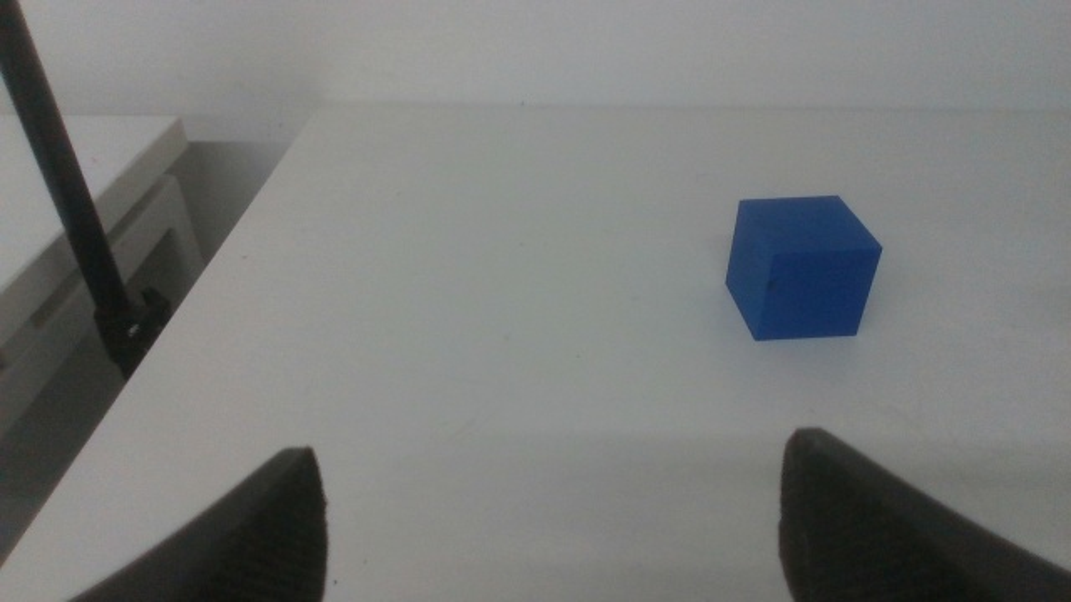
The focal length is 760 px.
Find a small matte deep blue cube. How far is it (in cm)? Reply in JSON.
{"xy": [805, 253], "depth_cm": 33.6}
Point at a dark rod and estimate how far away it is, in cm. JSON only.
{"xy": [20, 64], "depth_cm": 38.5}
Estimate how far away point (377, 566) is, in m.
0.266
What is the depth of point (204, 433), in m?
0.320
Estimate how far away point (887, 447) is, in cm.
30.8
